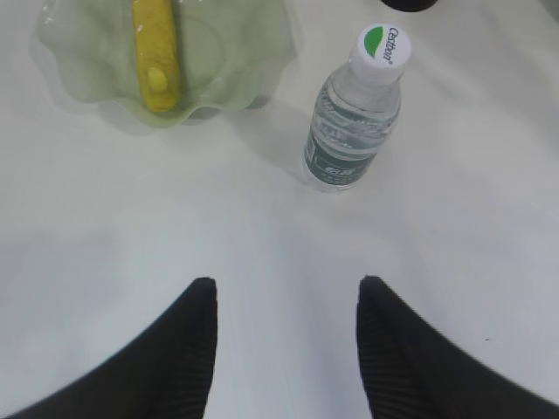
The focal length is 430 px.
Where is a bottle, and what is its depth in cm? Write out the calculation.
Position in the image: (358, 100)
Endpoints: (320, 93), (394, 122)
Size in the image = √((394 - 320)² + (122 - 93)²) = 79 px
Real size ≈ 5.4 cm
Distance = focal length × real size / size in the image = 430 × 5.4 / 79 = 29.4 cm
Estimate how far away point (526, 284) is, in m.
0.380
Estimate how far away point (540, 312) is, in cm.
37.2
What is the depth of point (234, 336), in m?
0.353
